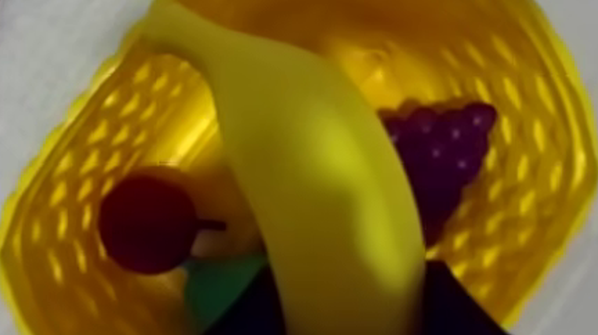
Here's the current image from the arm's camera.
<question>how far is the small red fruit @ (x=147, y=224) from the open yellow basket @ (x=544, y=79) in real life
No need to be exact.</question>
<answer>171 mm</answer>
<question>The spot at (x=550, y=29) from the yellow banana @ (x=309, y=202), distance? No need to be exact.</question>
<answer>127 mm</answer>
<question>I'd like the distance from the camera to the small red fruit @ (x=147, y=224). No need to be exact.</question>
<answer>206 mm</answer>
